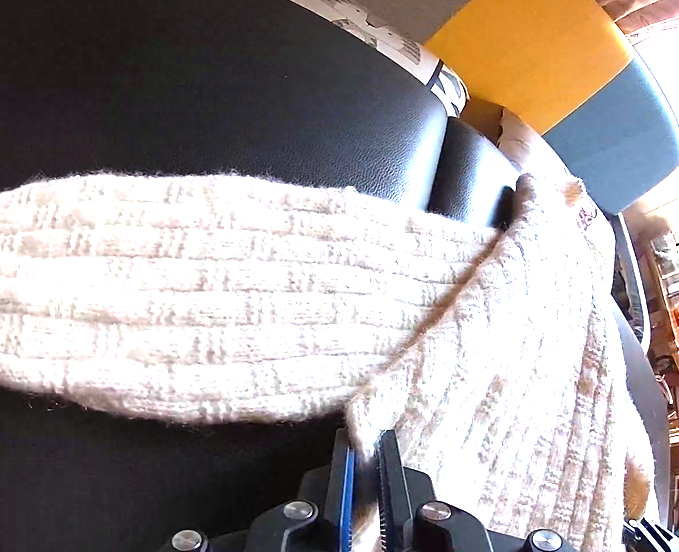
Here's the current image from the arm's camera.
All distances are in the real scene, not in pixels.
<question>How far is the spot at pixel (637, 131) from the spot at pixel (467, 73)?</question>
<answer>497 millimeters</answer>
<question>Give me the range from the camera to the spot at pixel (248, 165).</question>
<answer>192 millimeters</answer>
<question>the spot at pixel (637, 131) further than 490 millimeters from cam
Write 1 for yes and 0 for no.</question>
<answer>1</answer>
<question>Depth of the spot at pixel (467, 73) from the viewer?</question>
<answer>733 millimeters</answer>
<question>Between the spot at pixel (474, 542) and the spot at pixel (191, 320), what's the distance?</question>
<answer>120 millimeters</answer>
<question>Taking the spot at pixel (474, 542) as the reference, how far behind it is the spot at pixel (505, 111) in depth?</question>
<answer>705 millimeters</answer>
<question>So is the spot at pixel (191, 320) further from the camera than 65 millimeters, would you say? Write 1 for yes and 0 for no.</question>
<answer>1</answer>
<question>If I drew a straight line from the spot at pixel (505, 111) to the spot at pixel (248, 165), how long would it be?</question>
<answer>812 millimeters</answer>
